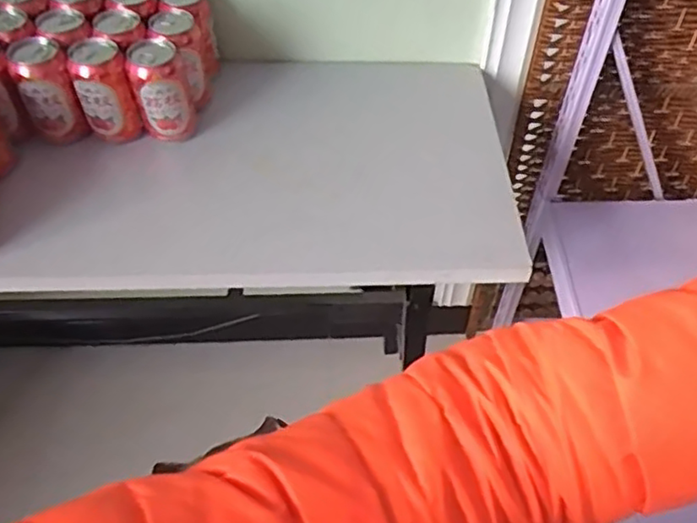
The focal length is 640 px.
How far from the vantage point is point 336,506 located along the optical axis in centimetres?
22.8

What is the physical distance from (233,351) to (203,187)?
0.85 metres

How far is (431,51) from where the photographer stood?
3.449 ft

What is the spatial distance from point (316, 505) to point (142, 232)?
0.65 meters

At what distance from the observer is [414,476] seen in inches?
9.45

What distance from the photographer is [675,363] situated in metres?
0.23

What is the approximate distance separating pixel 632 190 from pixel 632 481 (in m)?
1.00

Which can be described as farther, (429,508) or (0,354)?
(0,354)

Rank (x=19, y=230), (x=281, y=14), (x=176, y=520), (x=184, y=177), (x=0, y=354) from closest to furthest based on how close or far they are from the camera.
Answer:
(x=176, y=520) → (x=19, y=230) → (x=184, y=177) → (x=281, y=14) → (x=0, y=354)

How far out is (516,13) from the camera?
88.6 centimetres

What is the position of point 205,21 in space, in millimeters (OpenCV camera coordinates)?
(-184, -312, 856)

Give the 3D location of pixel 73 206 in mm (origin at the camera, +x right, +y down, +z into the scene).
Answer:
(-317, -63, 770)

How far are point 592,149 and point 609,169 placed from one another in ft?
0.20

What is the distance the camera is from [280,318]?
1.45 m

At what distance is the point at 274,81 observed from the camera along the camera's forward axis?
87.4 centimetres

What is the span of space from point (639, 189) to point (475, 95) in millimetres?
451

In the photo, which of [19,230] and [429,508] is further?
[19,230]

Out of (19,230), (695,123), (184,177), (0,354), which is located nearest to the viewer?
(19,230)

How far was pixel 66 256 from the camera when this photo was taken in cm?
77.1

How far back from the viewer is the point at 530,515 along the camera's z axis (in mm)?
250

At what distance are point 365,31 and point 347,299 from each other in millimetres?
425

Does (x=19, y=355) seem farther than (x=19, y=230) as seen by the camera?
Yes

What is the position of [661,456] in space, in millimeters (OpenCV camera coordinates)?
(121, 76, 239)
